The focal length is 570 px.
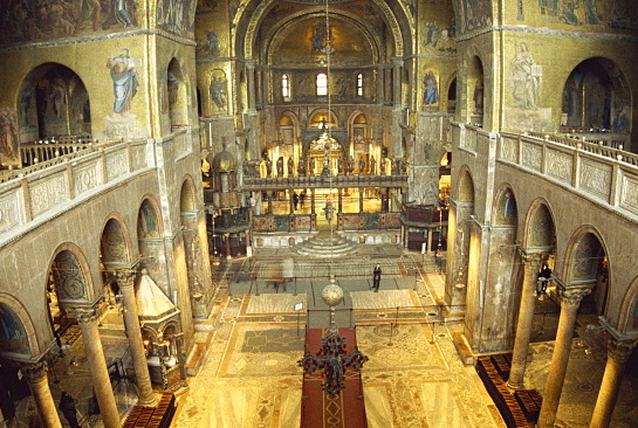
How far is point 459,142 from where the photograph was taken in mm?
19100

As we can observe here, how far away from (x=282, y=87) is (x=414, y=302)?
2385cm

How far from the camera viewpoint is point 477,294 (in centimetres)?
1732

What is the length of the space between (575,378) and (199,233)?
1237 cm

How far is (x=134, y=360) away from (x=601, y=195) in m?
11.5

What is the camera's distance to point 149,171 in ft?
49.9

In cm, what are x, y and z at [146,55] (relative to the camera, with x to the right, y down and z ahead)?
(-447, -413, 1459)

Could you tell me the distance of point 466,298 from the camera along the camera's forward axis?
19031mm

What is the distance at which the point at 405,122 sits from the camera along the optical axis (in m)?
31.7

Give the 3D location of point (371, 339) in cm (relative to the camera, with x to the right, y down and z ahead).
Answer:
(170, 404, 1879)

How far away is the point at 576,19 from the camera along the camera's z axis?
15.4 meters

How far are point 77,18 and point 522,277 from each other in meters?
14.3

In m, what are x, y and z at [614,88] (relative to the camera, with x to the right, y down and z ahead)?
(8.68, -3.73, 16.78)

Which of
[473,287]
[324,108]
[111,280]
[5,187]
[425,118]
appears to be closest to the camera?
[5,187]

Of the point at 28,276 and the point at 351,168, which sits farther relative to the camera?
the point at 351,168

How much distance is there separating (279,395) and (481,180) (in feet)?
27.5

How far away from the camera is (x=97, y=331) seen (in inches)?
486

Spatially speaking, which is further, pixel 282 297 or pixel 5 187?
pixel 282 297

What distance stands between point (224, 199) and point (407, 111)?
1099cm

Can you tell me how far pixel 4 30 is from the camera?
15.3 metres

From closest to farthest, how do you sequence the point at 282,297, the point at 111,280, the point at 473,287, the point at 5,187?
the point at 5,187 → the point at 111,280 → the point at 473,287 → the point at 282,297

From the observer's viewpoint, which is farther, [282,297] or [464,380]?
[282,297]

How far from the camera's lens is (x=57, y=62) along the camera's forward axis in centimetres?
1523
